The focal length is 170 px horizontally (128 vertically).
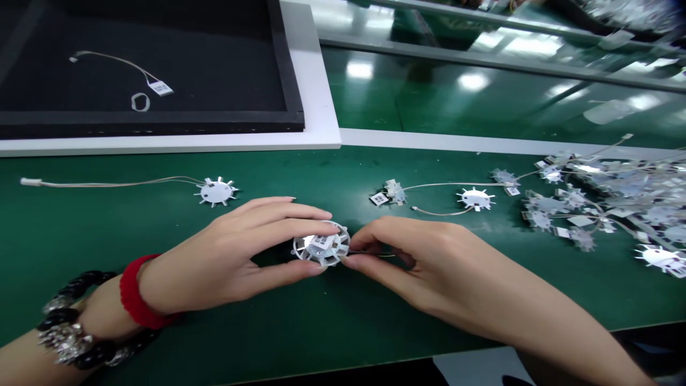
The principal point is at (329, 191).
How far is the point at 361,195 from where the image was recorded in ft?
0.67

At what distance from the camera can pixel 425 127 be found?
1038mm

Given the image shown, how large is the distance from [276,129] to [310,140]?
0.04 meters

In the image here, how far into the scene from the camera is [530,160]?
0.27 meters

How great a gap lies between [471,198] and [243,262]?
0.868 feet

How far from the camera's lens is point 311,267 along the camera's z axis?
0.12 meters

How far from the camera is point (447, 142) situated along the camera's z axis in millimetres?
262

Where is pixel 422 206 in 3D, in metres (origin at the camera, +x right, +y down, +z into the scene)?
(0.118, 0.025, 0.211)

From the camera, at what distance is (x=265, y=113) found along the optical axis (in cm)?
18.2

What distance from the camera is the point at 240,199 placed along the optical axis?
0.18 meters

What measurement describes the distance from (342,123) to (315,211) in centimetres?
213.7

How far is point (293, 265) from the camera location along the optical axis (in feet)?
0.40

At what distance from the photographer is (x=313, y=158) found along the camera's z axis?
0.22m

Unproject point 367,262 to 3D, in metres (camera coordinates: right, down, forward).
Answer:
(0.028, 0.068, 0.122)

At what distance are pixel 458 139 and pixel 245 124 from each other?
12.44 inches

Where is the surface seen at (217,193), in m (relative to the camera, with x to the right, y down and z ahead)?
(-0.118, 0.002, 0.176)

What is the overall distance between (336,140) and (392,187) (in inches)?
4.18
